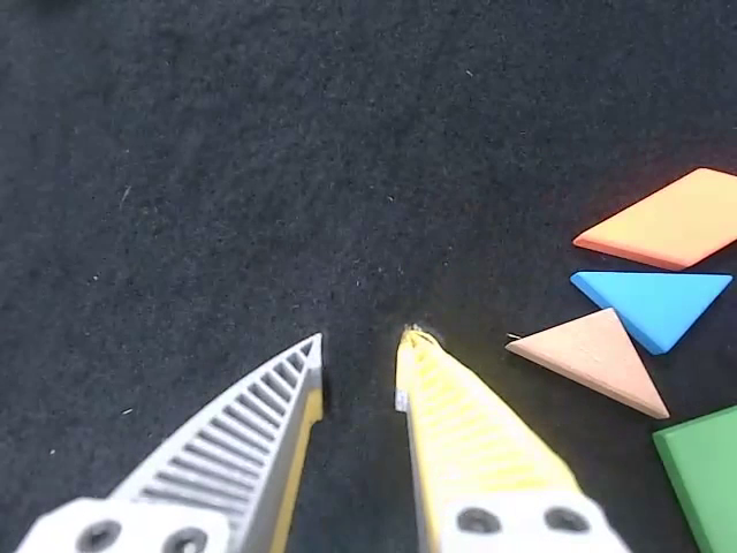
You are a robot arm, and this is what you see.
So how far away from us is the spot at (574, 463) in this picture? 0.150 m
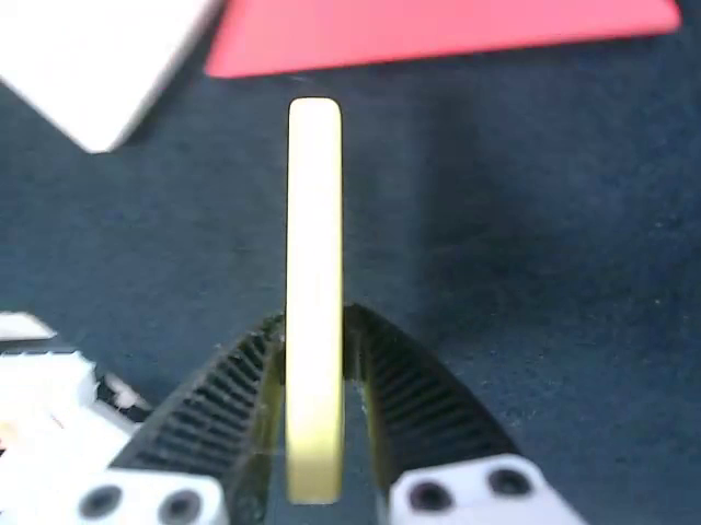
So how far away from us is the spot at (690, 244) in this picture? 0.129 m
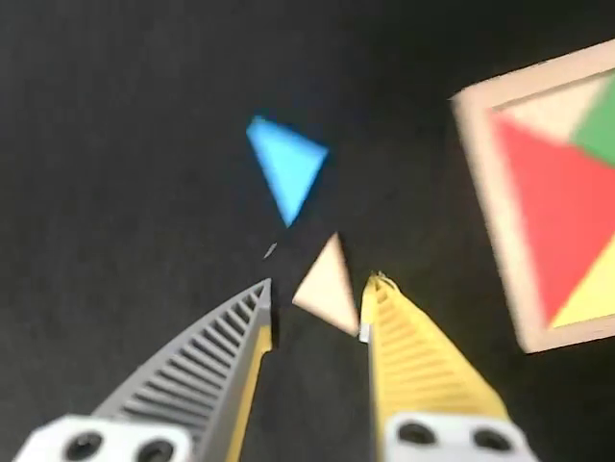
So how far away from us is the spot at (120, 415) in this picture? 0.078 m
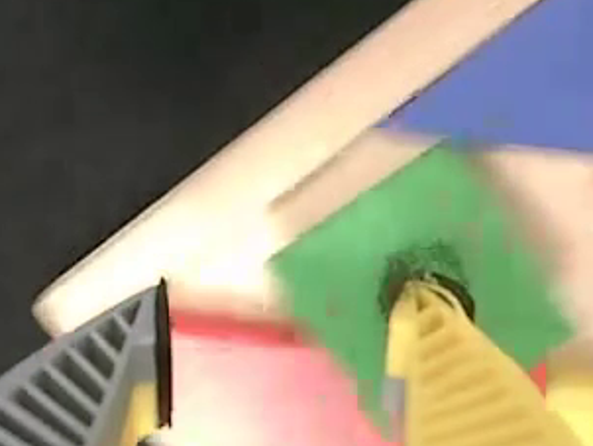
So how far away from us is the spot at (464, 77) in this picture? 0.134 m
